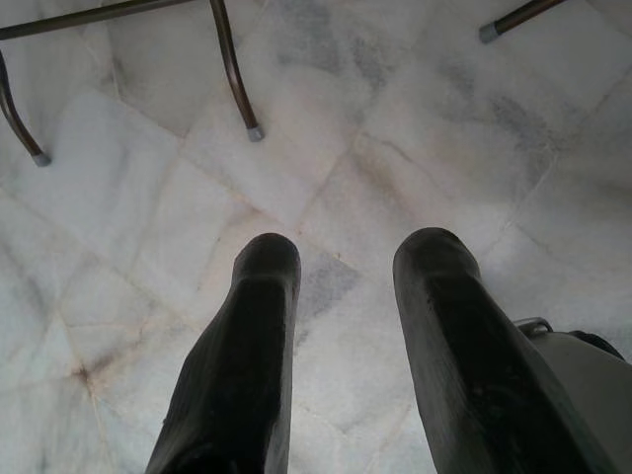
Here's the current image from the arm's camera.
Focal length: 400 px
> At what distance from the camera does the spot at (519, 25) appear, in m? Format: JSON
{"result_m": 0.590}
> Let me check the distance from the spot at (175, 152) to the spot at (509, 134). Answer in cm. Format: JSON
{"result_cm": 54.5}
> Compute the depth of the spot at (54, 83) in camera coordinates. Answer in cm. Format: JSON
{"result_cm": 81.1}
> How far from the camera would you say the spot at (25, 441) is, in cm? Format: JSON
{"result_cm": 80.9}
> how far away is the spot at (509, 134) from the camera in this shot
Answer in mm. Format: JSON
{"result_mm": 589}
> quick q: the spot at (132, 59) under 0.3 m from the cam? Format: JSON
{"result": false}
